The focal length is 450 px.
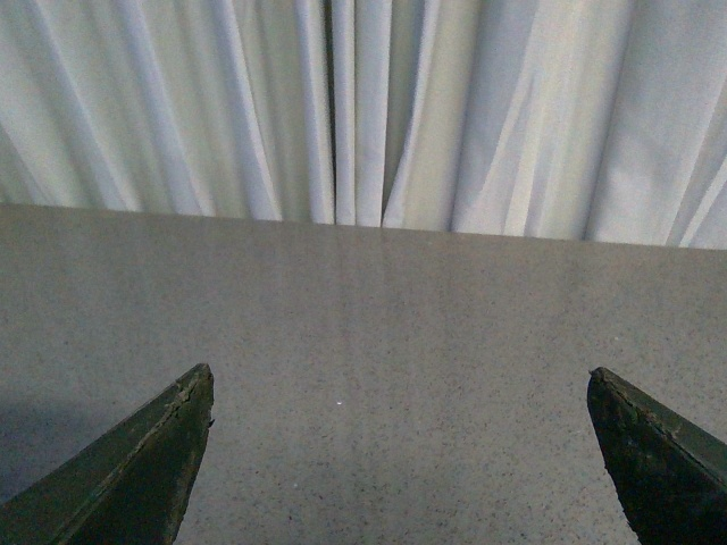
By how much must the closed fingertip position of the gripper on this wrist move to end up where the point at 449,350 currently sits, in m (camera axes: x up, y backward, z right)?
(-0.049, -0.347, 0.077)

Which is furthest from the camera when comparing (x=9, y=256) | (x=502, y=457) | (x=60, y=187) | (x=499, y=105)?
(x=60, y=187)

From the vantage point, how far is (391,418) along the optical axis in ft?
1.235

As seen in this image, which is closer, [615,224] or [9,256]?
[615,224]

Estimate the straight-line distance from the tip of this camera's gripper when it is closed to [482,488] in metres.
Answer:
0.266

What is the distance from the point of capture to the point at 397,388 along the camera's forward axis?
406 mm

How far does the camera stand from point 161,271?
1.959 feet

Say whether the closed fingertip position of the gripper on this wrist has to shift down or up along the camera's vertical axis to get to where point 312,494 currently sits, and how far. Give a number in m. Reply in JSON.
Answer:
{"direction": "down", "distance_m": 0.131}

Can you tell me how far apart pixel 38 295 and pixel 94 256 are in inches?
3.99

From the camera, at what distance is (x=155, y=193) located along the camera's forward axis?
0.772 metres

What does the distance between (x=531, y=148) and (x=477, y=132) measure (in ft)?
0.225

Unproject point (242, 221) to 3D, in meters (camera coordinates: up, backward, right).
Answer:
(0.090, -0.725, -0.194)

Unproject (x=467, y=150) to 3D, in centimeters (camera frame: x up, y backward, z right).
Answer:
(16.6, -58.8, 13.5)

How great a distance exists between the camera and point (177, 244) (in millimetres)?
665

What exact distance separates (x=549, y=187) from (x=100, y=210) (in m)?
0.725

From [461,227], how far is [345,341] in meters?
0.283

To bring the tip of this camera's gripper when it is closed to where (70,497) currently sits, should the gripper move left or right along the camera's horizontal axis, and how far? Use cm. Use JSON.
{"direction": "left", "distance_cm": 4.8}

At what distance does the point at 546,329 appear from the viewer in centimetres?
47.0

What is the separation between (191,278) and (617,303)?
51.3 cm

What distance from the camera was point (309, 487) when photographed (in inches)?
12.79

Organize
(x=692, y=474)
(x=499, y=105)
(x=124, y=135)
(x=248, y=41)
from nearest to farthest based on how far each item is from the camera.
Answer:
(x=692, y=474) → (x=499, y=105) → (x=248, y=41) → (x=124, y=135)

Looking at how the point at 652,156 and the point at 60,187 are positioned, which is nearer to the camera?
the point at 652,156

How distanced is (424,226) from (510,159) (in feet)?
0.544

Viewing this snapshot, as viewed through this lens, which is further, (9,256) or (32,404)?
(9,256)

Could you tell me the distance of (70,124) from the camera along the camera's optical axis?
0.726m

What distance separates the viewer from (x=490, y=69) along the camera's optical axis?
20.38 inches

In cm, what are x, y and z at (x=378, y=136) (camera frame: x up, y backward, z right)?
(18.6, -59.6, 2.0)
